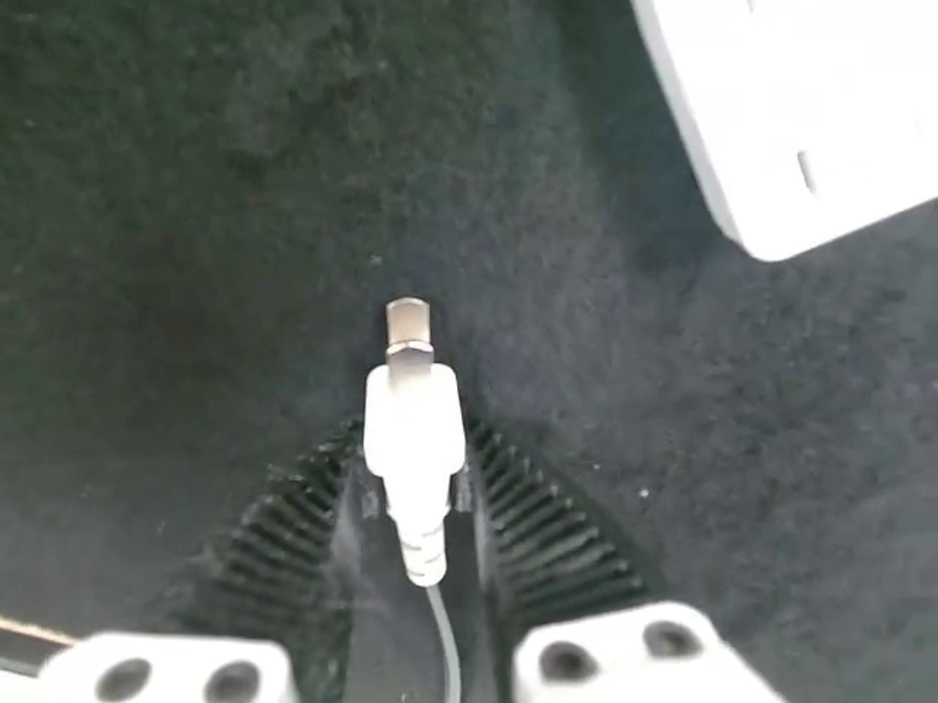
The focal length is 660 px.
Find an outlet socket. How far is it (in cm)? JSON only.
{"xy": [792, 119], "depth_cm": 7.7}
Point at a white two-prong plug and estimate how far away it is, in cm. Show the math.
Pixel: (414, 418)
Edges: (364, 442), (465, 442)
Size in the image = 465 - 364 = 101 px
Physical size: about 1.7 cm
Depth = focal length * physical size / size in the image = 660 * 1.7 / 101 = 11.1 cm
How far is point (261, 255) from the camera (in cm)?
10.6
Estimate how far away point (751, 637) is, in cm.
14.4
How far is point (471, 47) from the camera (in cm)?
9.1
